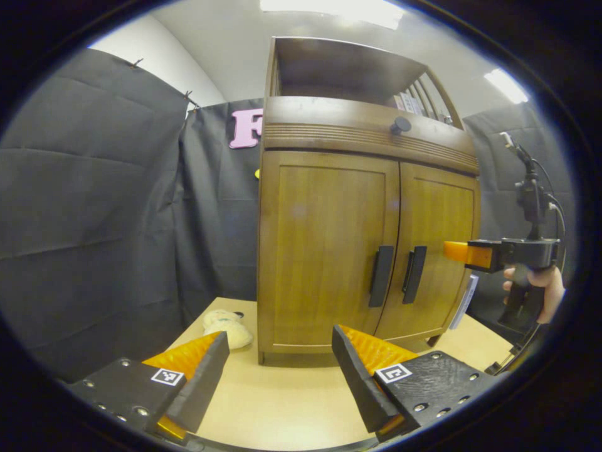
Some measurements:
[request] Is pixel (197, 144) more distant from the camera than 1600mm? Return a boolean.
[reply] false
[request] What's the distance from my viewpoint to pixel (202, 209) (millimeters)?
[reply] 1070mm
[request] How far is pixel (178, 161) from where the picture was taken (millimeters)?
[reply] 1118mm
